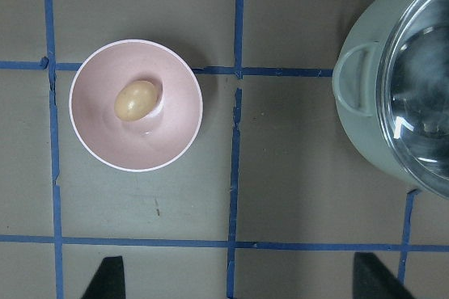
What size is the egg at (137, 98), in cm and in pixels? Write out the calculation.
True size ≈ 5.7 cm
Endpoints: (118, 117), (152, 84)
Size in the image = √((152 - 118)² + (117 - 84)²) = 47 px
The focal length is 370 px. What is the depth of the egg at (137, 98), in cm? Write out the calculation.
Distance = focal length · true size / size in the image = 370 · 5.7 / 47 = 44.9 cm
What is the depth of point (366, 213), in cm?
51.0
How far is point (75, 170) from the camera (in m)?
0.500
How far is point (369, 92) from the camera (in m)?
0.365
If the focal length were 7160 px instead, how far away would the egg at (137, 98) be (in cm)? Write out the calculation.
Distance = focal length · true size / size in the image = 7160 · 5.7 / 47 = 868.3 cm
